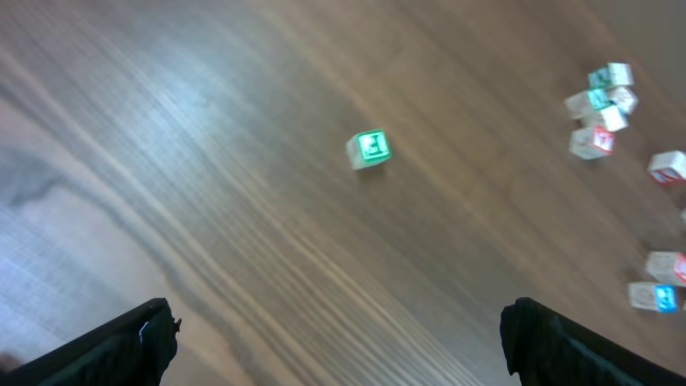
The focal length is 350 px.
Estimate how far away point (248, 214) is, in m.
0.32
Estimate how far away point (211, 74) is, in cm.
32.8
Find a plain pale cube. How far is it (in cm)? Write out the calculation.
Pixel: (651, 295)
Endpoints: (652, 282), (652, 310)
Apparent span = 310 - 282 = 28 px
Real span ≈ 3.4 cm
Distance = focal length × real span / apparent span = 350 × 3.4 / 28 = 42.5 cm
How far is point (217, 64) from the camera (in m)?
0.33
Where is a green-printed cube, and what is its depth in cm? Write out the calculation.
Pixel: (368, 146)
Endpoints: (348, 155), (388, 142)
Apparent span = √((388 - 348)² + (155 - 142)²) = 42 px
Real span ≈ 4.1 cm
Distance = focal length × real span / apparent span = 350 × 4.1 / 42 = 34.2 cm
